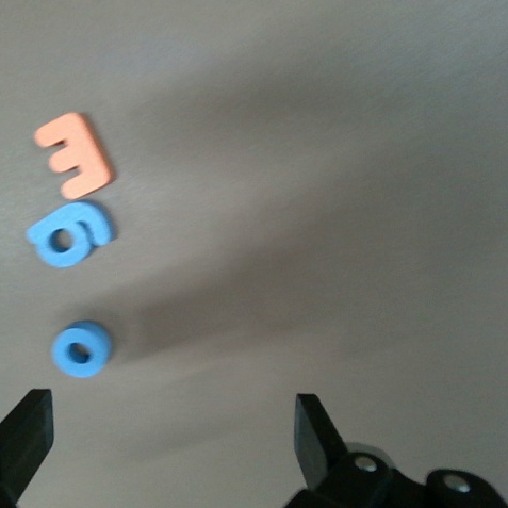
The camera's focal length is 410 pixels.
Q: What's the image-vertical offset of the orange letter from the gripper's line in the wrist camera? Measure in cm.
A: up: 11.3 centimetres
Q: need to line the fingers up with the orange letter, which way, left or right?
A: left
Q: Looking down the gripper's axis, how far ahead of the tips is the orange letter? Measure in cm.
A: 1.1 centimetres
